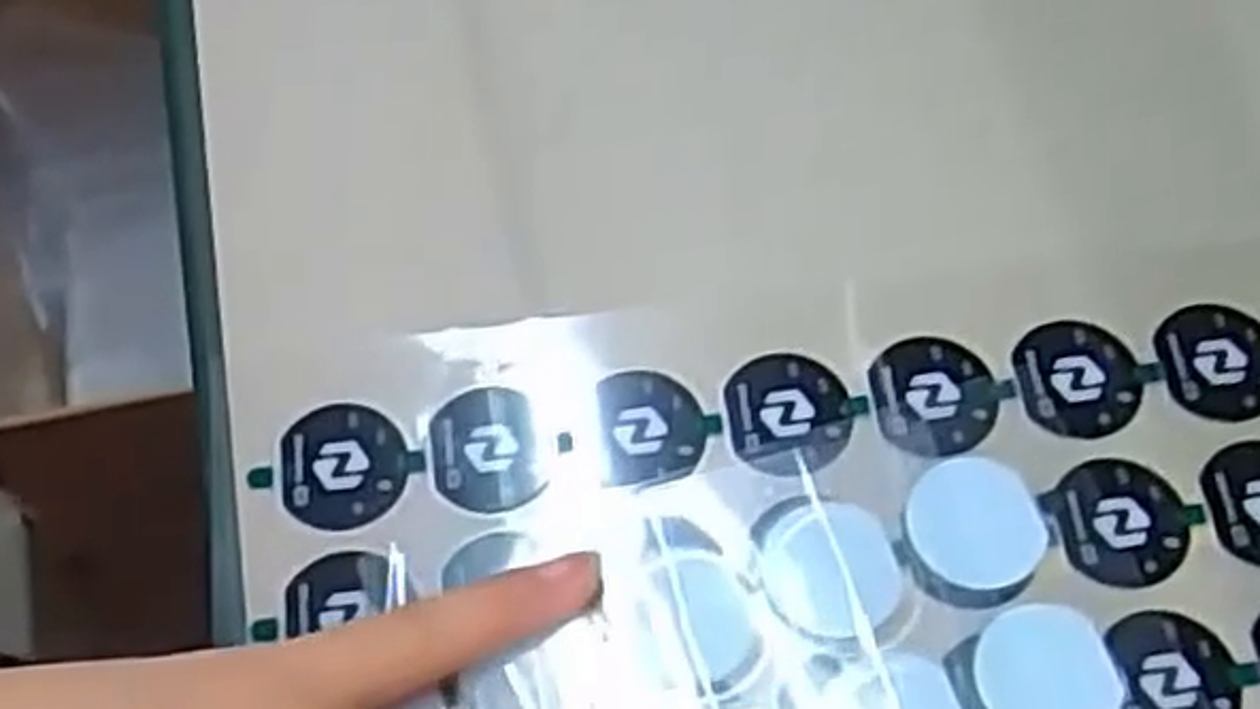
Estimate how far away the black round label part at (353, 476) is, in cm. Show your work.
Opposite edges: (279, 468), (410, 468)
Physical size ≈ 2.4 cm
Size in pixels = 410 - 279 = 131 px
Focal length ≈ 1490 px
Distance = focal length × physical size / size in pixels = 1490 × 2.4 / 131 = 27.3 cm
